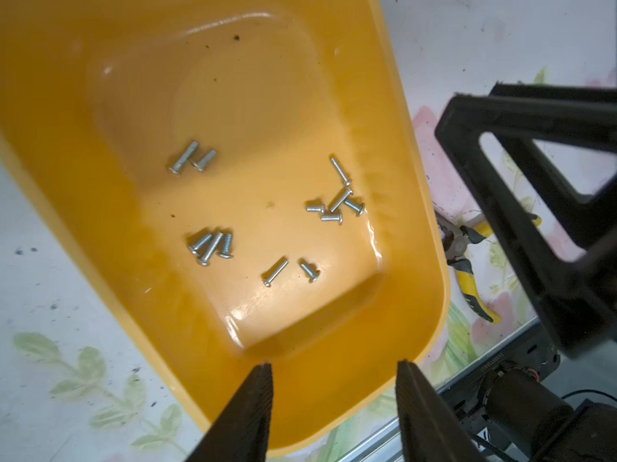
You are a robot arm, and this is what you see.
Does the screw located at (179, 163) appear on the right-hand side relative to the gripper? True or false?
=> false
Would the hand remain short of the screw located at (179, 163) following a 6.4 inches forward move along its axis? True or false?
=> false
